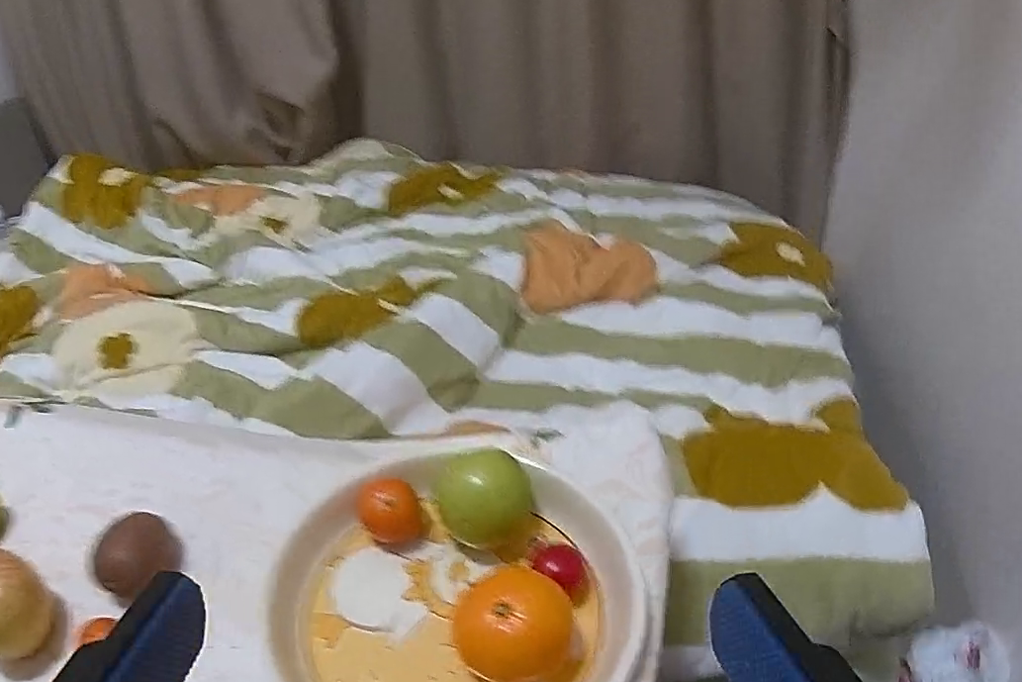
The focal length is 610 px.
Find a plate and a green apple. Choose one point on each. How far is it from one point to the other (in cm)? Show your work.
Plate: pixel (289, 597), depth ≈ 31.7 cm
Green apple: pixel (481, 490), depth ≈ 32.6 cm
Difference in the image plane ≈ 12.2 cm
Depth difference = 32.6 - 31.7 = 0.9 cm
Distance = sqrt(difference in the image plane^2 + depth difference^2) = sqrt(12.2^2 + 0.9^2) = 12.2 cm
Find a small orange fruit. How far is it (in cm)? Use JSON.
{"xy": [513, 615], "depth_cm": 26.5}
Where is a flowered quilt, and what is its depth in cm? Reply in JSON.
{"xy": [365, 293], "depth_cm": 86.8}
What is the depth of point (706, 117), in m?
1.194
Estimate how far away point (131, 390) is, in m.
0.805
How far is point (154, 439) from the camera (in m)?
0.451
